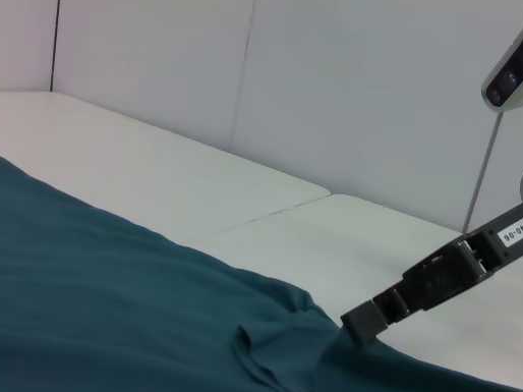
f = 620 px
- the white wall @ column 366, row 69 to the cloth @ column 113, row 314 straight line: 538 mm
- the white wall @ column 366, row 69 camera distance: 844 mm
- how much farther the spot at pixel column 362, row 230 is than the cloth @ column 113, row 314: 299 mm
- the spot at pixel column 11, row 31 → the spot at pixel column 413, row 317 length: 833 mm
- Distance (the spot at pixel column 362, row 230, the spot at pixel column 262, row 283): 255 mm
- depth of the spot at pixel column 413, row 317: 534 mm
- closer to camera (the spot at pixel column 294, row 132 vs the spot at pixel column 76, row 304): The spot at pixel column 76, row 304
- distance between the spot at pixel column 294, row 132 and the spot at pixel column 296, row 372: 558 mm
